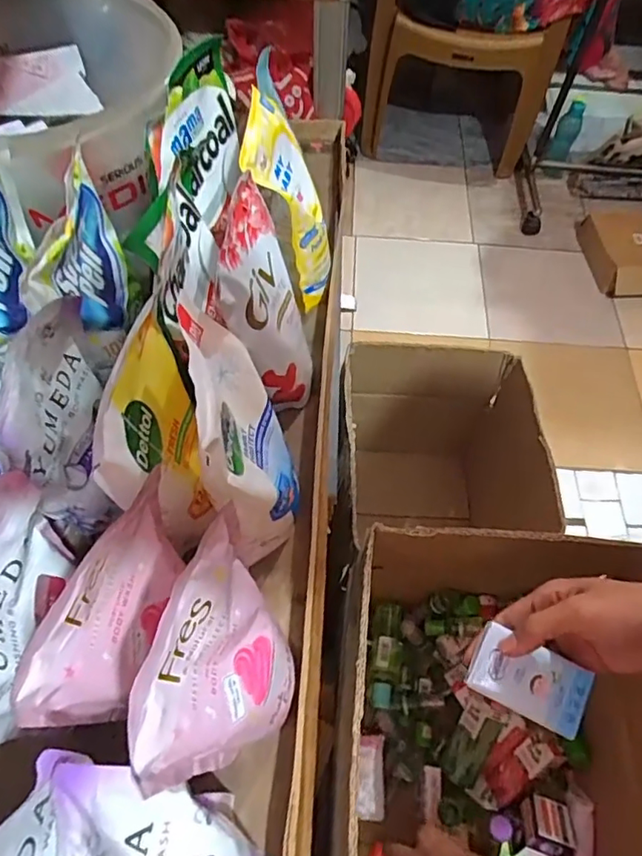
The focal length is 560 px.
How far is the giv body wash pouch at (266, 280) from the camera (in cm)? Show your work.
Edge pixels: (236, 184), (304, 406)
Real size ≈ 19.8 cm
Apparent size = √((304 − 236)² + (406 − 184)²) = 232 px
Depth = focal length × real size / apparent size = 560 × 19.8 / 232 = 47.8 cm
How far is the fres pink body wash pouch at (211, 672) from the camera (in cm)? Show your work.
Edge pixels: (239, 558), (143, 795)
Real size ≈ 14.6 cm
Apparent size = √((239 − 143)² + (795 − 558)²) = 256 px
Depth = focal length × real size / apparent size = 560 × 14.6 / 256 = 31.9 cm
